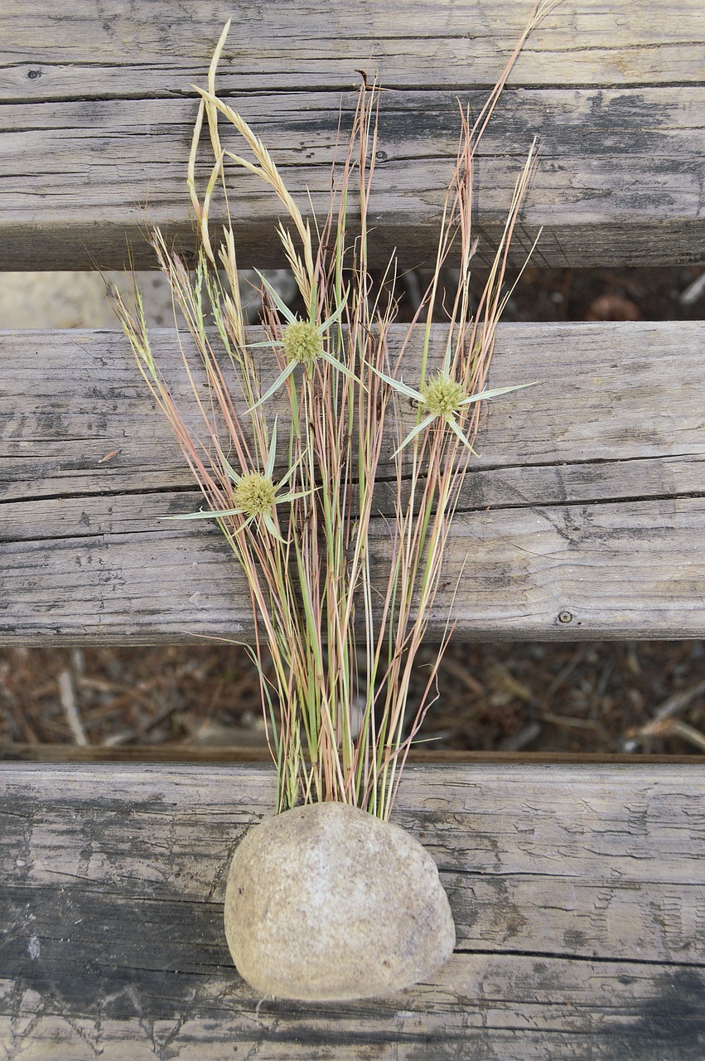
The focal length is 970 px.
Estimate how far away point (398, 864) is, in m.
0.391
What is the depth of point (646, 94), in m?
0.462
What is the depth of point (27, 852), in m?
0.452
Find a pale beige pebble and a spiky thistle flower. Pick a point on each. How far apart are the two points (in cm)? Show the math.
Pale beige pebble: pixel (335, 908), depth ≈ 37.7 cm
Spiky thistle flower: pixel (442, 402), depth ≈ 38.9 cm
Difference in the image plane ≈ 20.3 cm
Depth difference = 38.9 − 37.7 = 1.2 cm
Distance = √(difference in the image plane² + depth difference²) = √(20.3² + 1.2²) = 20.3 cm
